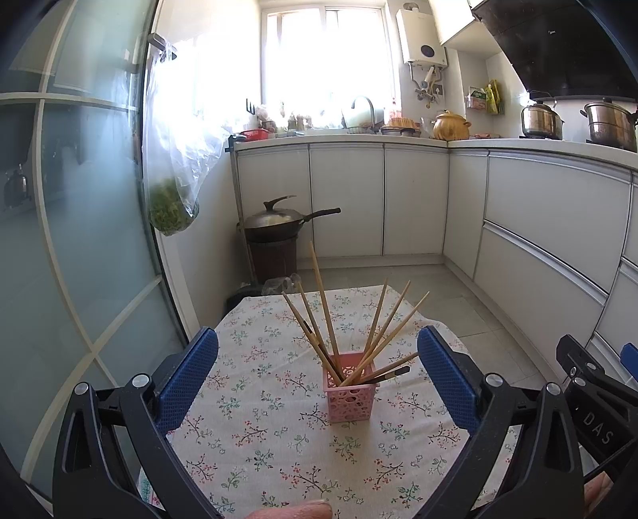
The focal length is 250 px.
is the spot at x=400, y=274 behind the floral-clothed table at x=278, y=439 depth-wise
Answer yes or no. yes
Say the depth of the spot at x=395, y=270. 146 cm
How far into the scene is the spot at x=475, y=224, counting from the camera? 104 cm
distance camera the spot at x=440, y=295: 116 cm
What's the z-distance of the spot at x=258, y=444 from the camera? 30 cm
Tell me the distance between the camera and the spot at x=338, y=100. 162 cm
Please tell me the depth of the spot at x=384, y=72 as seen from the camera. 150 cm
